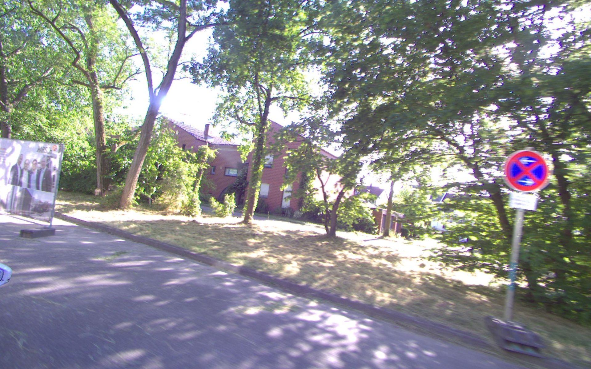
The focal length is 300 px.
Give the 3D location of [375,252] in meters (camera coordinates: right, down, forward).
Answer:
(2.98, 2.17, 11.47)

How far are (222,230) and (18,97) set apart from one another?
1609cm

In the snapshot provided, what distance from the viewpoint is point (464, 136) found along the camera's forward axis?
867 centimetres

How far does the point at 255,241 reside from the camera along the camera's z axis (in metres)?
9.82

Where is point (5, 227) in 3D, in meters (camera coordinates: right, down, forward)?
(-6.62, 0.76, 6.89)

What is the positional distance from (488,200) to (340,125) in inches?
171

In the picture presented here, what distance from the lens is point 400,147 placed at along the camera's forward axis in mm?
8675

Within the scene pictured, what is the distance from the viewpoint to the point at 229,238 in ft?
32.3

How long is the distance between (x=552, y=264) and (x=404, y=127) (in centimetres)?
376

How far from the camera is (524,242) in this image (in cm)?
601

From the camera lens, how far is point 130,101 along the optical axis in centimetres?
2188

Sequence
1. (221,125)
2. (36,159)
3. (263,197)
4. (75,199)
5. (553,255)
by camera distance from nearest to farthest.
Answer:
(553,255) < (36,159) < (75,199) < (221,125) < (263,197)

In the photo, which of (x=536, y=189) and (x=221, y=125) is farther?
(x=221, y=125)

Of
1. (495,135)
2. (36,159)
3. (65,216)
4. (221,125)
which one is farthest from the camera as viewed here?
(221,125)

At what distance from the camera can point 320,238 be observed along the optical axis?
1270cm

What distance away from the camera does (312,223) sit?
73.8 ft

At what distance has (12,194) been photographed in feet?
23.1

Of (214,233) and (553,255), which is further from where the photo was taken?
(214,233)

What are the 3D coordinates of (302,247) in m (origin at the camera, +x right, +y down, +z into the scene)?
(0.18, 1.72, 10.03)

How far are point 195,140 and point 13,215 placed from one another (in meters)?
24.5

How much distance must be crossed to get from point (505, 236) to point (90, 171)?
18.6 m

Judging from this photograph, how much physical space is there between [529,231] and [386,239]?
11.5 m
